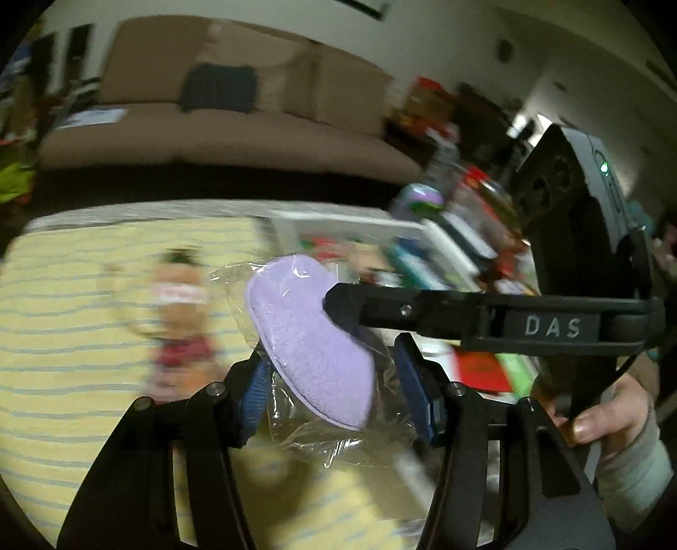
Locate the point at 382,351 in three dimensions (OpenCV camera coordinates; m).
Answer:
(0.024, 0.041, 0.131)

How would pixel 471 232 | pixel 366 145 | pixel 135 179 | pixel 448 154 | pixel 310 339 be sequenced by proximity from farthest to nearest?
1. pixel 448 154
2. pixel 366 145
3. pixel 135 179
4. pixel 471 232
5. pixel 310 339

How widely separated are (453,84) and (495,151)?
852 mm

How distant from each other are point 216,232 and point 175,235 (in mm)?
75

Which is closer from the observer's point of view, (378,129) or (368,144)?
(368,144)

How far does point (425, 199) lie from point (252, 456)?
65.1cm

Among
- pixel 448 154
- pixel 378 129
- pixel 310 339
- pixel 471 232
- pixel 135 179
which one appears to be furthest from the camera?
pixel 448 154

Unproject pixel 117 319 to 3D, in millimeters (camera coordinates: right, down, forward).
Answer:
(-273, 58, 239)

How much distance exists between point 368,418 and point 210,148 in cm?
94.4

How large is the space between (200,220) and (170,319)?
0.238 metres

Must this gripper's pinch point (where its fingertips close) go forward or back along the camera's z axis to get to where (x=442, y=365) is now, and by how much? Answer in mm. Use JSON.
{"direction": "forward", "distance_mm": 167}

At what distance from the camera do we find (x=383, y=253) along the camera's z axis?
18.58 inches

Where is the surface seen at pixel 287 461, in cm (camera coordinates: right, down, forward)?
(-5.2, 19.9, 22.1)

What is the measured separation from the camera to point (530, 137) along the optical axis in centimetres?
216.6

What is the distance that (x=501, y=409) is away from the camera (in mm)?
65

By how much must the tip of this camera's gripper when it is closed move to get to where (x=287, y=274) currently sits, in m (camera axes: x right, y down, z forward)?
(-0.025, -0.034, 0.003)

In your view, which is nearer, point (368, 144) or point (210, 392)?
point (210, 392)

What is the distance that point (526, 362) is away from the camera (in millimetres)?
334

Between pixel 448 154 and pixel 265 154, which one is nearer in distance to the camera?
pixel 265 154

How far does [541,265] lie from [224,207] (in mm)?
512

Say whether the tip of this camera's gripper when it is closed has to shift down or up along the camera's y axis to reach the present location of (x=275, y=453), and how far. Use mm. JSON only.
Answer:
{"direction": "down", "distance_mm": 155}

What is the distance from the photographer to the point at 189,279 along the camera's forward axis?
29.5 cm

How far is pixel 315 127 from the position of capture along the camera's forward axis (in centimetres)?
119.8

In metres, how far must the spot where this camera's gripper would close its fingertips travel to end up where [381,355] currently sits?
0.025

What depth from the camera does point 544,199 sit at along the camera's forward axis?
89 mm

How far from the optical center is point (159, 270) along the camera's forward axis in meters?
0.284

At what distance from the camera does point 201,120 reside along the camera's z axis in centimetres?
80.9
